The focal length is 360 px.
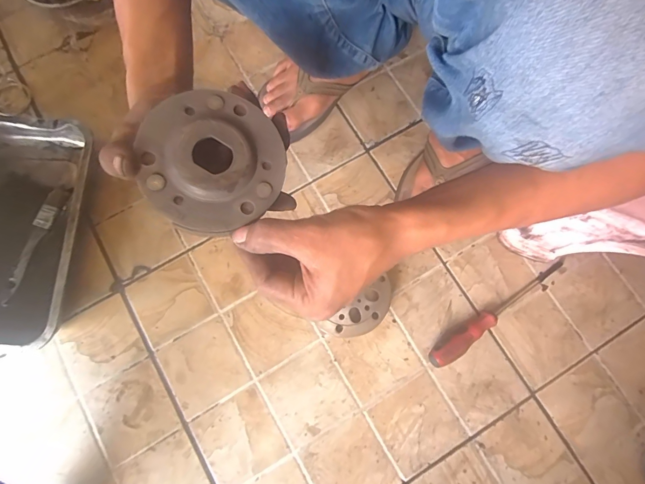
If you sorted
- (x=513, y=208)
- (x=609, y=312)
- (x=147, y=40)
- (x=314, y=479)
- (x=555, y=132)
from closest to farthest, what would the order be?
(x=555, y=132) < (x=513, y=208) < (x=147, y=40) < (x=314, y=479) < (x=609, y=312)

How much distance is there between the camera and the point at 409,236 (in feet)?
0.810

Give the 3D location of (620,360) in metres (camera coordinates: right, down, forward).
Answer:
(0.397, 0.158, 0.482)

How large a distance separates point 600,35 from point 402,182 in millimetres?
403

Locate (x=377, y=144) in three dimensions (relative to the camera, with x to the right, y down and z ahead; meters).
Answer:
(0.083, -0.148, 0.550)

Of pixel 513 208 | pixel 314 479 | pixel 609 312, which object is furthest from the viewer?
pixel 609 312

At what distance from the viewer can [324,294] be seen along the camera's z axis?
243 millimetres

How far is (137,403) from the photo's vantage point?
468 mm

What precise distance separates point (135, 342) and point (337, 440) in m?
0.295

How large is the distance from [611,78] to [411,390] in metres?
0.428

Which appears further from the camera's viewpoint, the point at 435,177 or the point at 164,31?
the point at 435,177

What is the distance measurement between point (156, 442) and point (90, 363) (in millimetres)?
136

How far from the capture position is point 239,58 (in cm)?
58.0

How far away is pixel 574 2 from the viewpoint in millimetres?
122

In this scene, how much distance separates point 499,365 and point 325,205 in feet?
1.048

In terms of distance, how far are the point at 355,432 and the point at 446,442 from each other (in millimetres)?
115

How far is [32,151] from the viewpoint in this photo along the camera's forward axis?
528 mm

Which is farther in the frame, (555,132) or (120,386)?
(120,386)

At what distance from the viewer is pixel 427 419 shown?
1.525 ft

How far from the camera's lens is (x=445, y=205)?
255mm

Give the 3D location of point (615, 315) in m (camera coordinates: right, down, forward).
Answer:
(0.401, 0.101, 0.494)

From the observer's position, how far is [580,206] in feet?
0.899

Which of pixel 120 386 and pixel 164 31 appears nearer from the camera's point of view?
pixel 164 31
